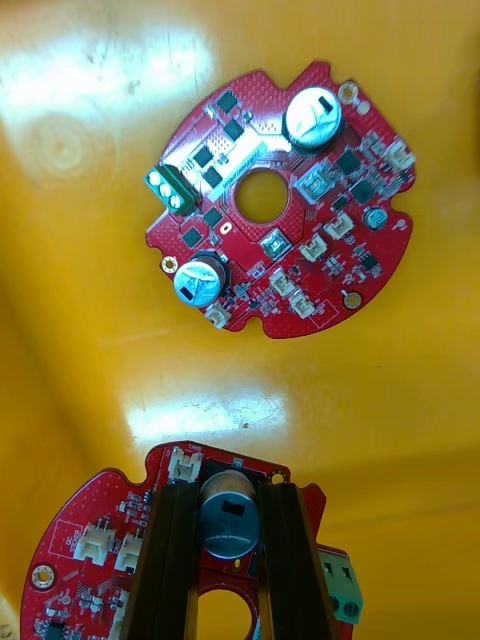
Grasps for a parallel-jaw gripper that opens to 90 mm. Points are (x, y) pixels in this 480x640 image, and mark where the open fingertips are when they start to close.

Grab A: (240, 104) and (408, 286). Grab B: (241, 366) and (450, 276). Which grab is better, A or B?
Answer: A

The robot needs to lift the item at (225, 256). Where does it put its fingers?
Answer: [[136, 188], [377, 52]]

